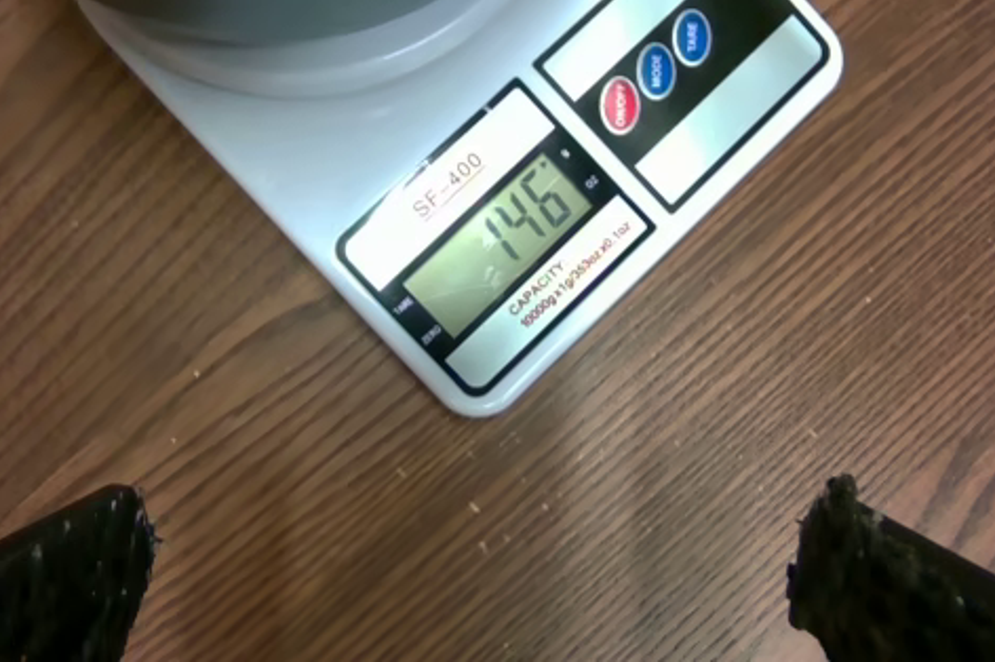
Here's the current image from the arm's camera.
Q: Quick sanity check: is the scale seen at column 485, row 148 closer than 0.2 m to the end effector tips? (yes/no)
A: yes
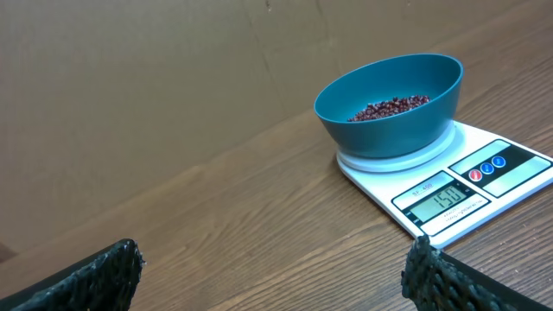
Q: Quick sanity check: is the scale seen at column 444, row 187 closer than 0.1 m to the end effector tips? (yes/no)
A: no
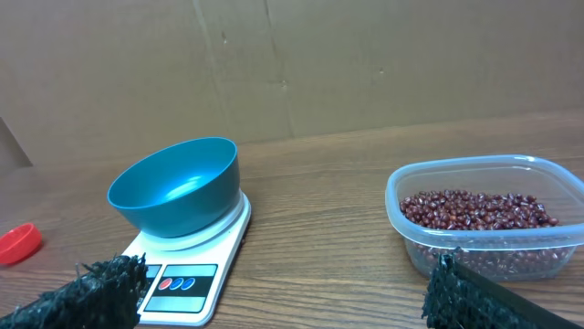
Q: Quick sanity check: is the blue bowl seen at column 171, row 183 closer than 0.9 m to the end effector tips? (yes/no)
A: yes
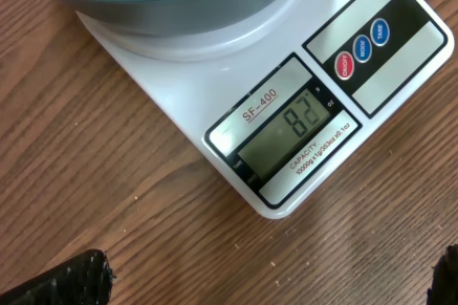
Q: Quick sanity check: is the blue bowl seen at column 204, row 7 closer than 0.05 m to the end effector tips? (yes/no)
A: no
